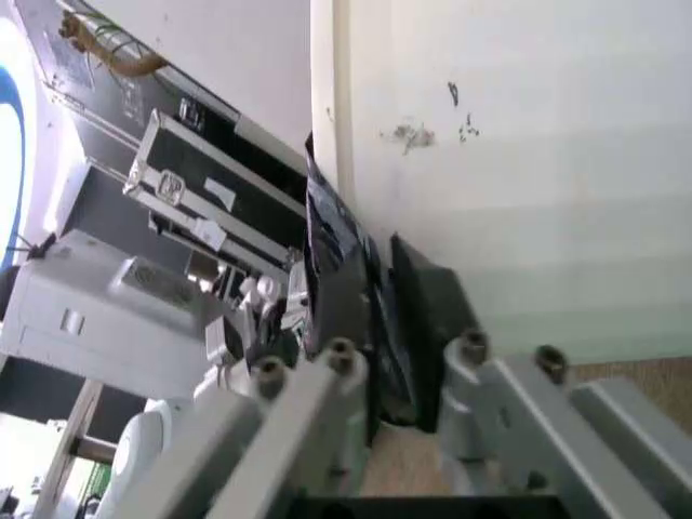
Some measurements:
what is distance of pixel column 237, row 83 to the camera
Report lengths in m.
0.760 m
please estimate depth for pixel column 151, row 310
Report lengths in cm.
149.2 cm
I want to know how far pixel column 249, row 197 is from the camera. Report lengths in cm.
123.9 cm
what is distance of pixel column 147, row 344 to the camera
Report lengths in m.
1.463 m
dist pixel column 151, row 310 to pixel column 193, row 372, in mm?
267 mm
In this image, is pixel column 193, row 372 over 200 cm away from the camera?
nope
